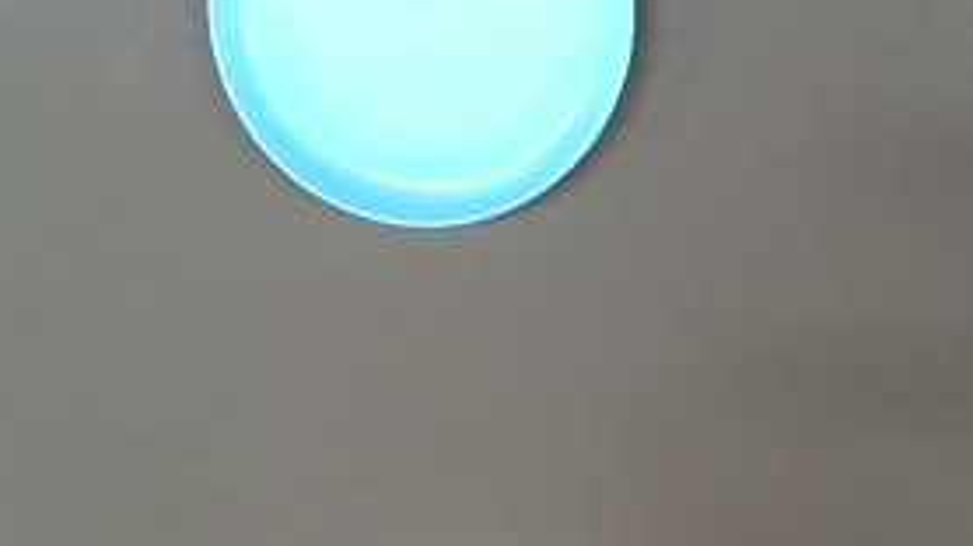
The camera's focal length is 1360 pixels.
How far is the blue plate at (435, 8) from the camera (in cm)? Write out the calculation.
Real span ≈ 18.2 cm
Opposite edges: (211, 8), (631, 8)
Span in the image = 631 − 211 = 420 px
Depth = focal length × real span ÷ span in the image = 1360 × 18.2 ÷ 420 = 58.9 cm
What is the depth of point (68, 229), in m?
0.633
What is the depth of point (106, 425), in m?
0.656
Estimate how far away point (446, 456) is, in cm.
65.0
